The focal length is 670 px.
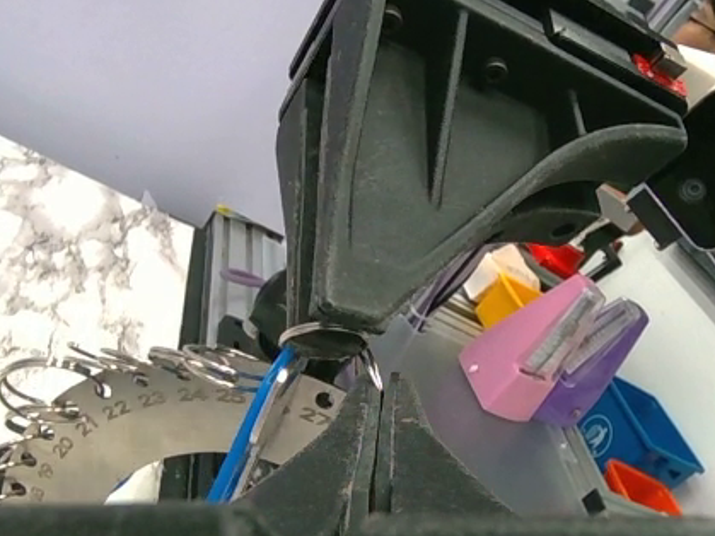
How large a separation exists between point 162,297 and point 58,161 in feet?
0.781

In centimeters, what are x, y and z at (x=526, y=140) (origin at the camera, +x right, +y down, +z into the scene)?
(4.1, -3.1, 16.2)

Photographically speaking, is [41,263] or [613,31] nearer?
[613,31]

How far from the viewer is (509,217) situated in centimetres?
18.2

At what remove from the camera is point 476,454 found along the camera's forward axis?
2.453 feet

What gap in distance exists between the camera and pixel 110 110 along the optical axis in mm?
743

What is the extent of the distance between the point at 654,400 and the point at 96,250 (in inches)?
88.58

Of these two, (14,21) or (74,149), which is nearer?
(14,21)

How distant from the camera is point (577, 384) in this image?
893mm

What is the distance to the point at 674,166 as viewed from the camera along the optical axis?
215mm

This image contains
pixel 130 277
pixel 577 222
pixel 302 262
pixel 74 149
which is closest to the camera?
pixel 302 262

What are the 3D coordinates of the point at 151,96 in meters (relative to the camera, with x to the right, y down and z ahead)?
(-0.218, -0.181, 0.741)

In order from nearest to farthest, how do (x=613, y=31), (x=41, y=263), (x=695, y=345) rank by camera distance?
(x=613, y=31), (x=41, y=263), (x=695, y=345)

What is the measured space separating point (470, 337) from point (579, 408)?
0.189 meters

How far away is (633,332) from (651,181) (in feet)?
2.345

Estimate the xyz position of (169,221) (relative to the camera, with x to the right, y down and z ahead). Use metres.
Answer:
(-0.204, -0.050, 0.755)

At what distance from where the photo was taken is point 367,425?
0.112 m

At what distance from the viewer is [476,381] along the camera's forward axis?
85.9 centimetres

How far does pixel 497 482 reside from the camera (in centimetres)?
72.7

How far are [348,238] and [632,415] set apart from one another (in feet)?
7.457

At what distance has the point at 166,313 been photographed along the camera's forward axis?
2.059 ft
